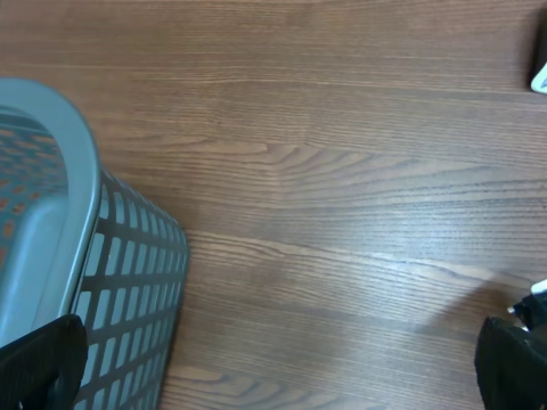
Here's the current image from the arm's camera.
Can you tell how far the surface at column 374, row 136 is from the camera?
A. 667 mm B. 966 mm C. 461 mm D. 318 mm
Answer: C
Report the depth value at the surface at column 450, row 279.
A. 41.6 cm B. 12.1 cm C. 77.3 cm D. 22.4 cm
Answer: A
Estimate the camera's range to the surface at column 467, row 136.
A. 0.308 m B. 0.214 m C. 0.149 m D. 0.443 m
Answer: D
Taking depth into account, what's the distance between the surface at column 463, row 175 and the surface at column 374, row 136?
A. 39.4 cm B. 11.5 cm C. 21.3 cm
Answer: B
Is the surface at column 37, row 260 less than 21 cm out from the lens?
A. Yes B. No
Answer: B
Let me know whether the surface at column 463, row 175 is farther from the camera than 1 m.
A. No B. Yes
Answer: A
